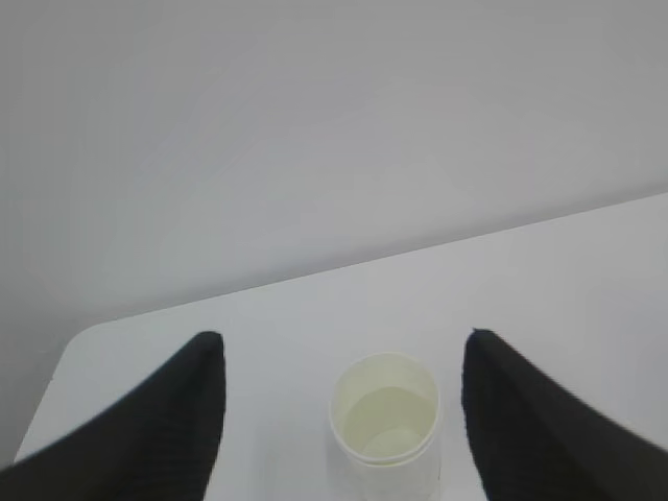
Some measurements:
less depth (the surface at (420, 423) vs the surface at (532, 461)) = the surface at (532, 461)
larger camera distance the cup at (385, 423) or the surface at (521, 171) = the surface at (521, 171)
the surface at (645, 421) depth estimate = 34.5 cm
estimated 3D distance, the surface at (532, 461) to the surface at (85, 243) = 52.4 cm
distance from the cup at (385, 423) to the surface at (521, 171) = 31.1 cm
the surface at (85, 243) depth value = 52.2 cm
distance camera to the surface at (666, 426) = 33.9 cm
